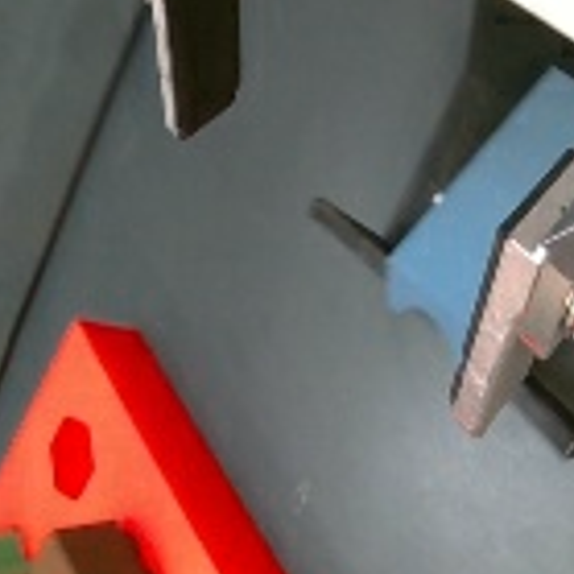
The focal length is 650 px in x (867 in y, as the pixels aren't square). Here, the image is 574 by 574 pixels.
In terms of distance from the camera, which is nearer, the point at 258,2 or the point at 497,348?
the point at 497,348

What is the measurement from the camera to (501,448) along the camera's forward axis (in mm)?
289

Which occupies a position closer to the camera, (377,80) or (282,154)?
(377,80)

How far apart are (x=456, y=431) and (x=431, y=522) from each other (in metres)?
0.035

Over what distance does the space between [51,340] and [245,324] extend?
16.3 centimetres

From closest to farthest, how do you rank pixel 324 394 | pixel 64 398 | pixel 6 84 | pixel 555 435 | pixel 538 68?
pixel 555 435
pixel 538 68
pixel 324 394
pixel 64 398
pixel 6 84

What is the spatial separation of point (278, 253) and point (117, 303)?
0.402ft

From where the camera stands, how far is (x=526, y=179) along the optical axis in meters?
0.245

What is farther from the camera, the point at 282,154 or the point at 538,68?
the point at 282,154

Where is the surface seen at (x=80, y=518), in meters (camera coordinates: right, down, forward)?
(-0.114, 0.096, 0.349)

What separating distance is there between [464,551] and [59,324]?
293 mm

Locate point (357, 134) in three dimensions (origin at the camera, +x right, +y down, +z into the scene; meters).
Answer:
(0.037, -0.059, 0.343)

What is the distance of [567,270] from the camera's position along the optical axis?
0.104m

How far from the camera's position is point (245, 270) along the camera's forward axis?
37.1 centimetres

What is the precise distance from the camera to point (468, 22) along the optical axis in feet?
1.047

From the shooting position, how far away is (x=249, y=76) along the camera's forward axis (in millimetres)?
384

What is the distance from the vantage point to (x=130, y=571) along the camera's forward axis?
0.304 metres

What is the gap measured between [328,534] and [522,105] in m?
0.179

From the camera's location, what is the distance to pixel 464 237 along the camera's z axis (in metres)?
0.236

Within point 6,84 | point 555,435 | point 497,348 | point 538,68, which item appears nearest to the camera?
point 497,348

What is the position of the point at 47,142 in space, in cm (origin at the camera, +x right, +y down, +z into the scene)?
(-15.8, -7.1, 43.3)

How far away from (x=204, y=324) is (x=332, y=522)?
0.117 metres

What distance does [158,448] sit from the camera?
0.337 metres
